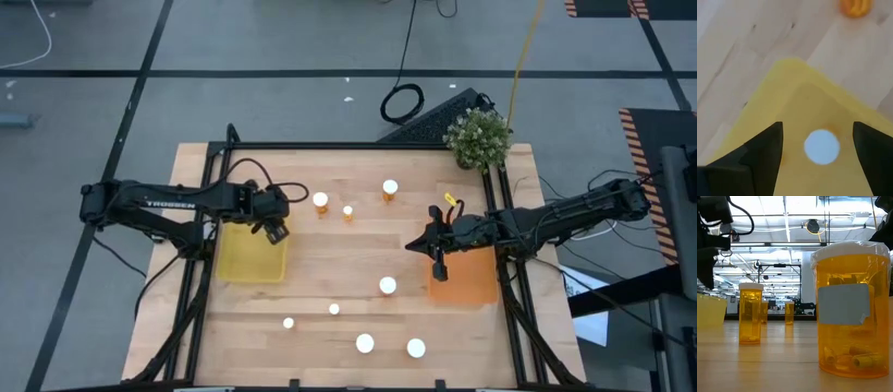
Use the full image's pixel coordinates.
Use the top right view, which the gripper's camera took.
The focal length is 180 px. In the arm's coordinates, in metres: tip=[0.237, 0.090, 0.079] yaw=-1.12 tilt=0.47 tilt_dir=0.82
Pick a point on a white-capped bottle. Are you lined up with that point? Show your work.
White-capped bottle: pixel (821, 146)
Going straight down, the gripper lands at: (822, 127)
Error right in the picture: about 0.000 m
Error up in the picture: about -0.014 m
Picture right, in the arm's axes = (cos(yaw), sin(yaw)) = (cos(-1.12), sin(-1.12)) = (0.436, -0.900)
Picture up, in the arm's axes = (-sin(yaw), cos(yaw)) = (0.900, 0.436)
Move = error right * picture right + error up * picture up = 0.000 * (0.436, -0.900) + (-0.014) * (0.900, 0.436) = (-0.013, -0.006) m
Goal = tip + move = (0.237, 0.090) + (-0.013, -0.006) = (0.224, 0.084) m
Length of the move = sqrt((-0.013)^2 + (-0.006)^2) = 0.014 m
Lined up (within 0.02 m)? 0.014 < 0.02, so yes
